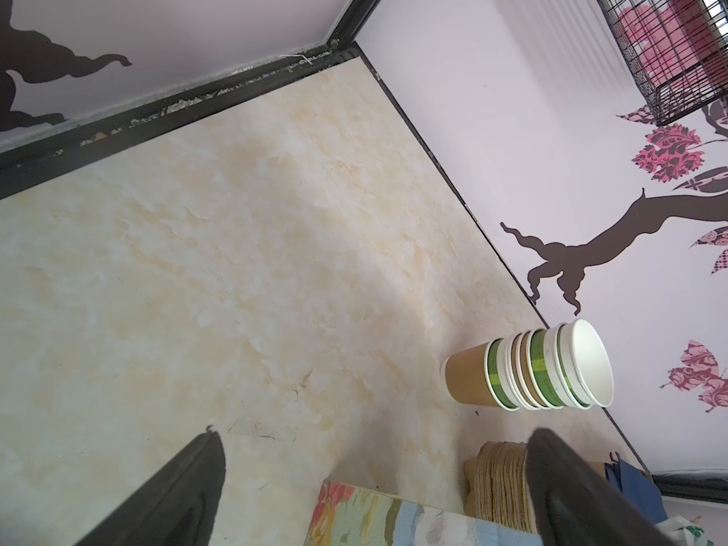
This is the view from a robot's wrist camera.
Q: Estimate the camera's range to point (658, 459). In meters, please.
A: Around 0.849 metres.
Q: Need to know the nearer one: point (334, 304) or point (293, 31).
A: Point (334, 304).
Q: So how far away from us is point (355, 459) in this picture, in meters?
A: Around 0.400 metres.
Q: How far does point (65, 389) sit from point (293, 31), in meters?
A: Around 0.528 metres.
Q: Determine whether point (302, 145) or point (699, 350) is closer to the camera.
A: Point (302, 145).
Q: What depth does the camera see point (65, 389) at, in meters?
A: Around 0.277 metres.
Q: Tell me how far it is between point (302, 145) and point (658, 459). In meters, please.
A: Around 1.068 metres.
